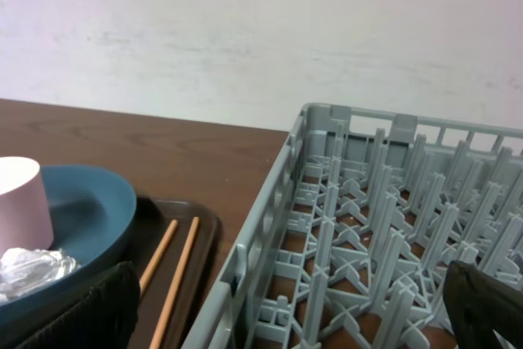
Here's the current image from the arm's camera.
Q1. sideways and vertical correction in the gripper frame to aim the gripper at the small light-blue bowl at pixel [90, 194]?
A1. left: 22.9 centimeters, down: 10.4 centimeters

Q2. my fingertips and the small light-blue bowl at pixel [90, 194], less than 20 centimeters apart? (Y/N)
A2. N

